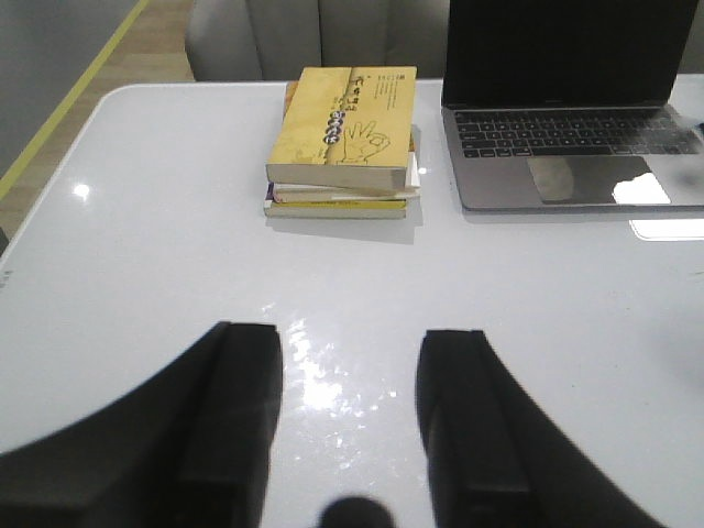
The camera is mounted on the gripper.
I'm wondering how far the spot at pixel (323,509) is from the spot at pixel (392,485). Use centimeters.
5.0 centimeters.
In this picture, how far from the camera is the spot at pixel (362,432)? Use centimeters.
41.1 centimeters.
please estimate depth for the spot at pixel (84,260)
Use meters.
0.545 meters.
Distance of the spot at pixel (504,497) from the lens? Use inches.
2.7 inches.
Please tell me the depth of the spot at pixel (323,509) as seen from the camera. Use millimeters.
373 millimeters.
